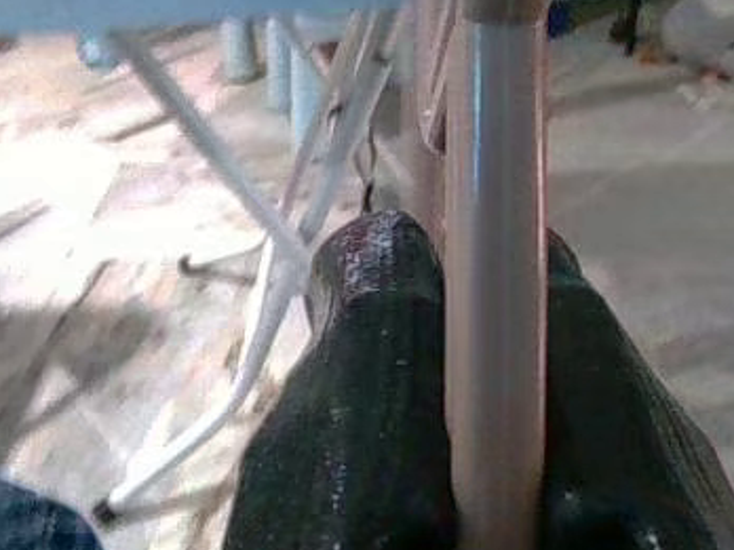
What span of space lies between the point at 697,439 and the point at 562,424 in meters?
0.011

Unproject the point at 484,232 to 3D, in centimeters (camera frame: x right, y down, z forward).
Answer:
(0.8, -0.3, 5.9)

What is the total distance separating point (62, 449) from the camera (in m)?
1.161

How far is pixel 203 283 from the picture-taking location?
1405 mm

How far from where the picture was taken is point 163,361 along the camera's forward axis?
4.168 ft

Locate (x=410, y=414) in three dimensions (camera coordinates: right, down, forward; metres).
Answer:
(0.003, 0.010, 0.061)

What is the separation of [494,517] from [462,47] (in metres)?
0.033

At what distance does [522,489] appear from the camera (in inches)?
2.33

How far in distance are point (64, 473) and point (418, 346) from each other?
1.160m

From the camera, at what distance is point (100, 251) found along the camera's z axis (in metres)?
1.508

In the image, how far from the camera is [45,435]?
1.185 metres

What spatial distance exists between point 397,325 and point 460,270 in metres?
0.011

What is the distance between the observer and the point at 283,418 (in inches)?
2.60

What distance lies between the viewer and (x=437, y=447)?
0.197ft

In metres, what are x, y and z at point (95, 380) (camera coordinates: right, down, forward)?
(-0.392, 0.152, 1.254)

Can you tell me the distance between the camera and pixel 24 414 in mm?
1217
